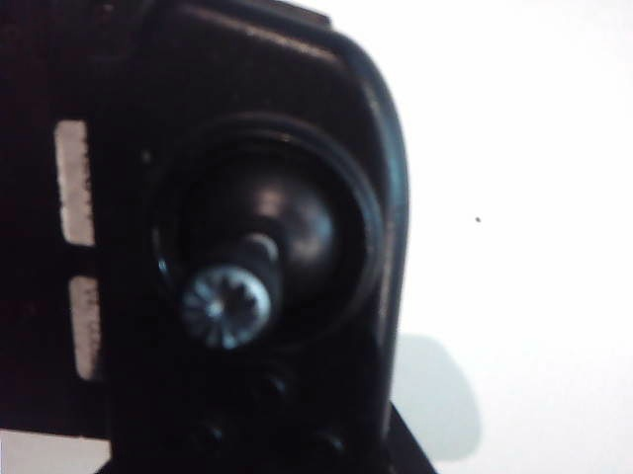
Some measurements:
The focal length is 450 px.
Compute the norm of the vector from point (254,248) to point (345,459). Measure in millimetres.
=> approx 35 mm
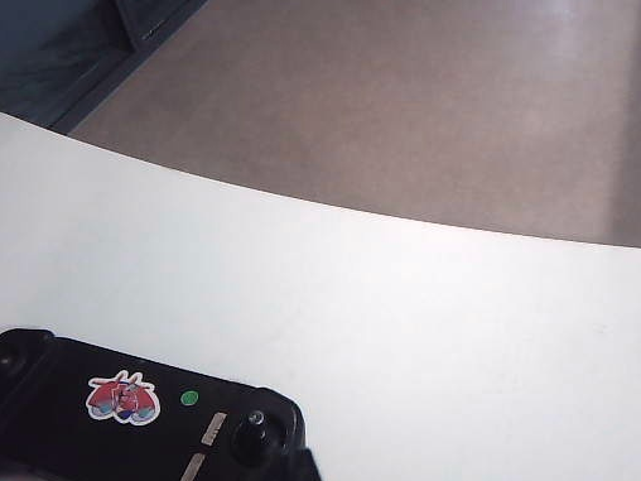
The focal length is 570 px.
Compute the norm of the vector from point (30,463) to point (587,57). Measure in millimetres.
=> approx 1733 mm
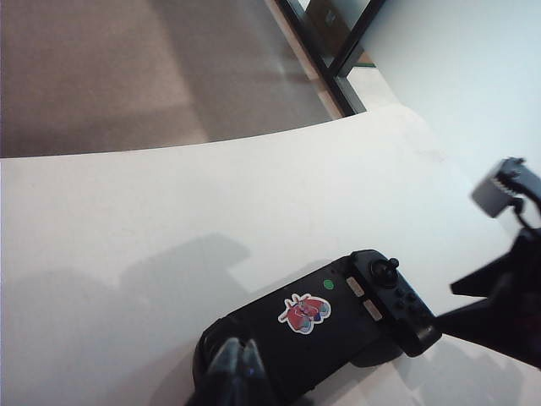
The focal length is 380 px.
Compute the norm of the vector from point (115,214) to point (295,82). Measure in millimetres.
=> approx 1428 mm
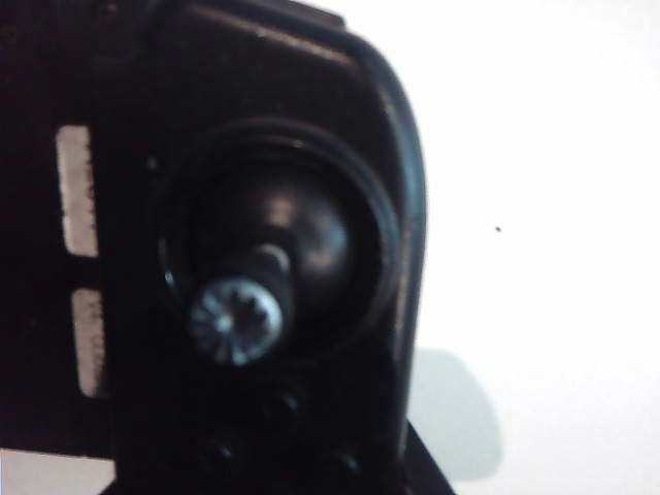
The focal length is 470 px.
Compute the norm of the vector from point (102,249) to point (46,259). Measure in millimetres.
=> approx 20 mm
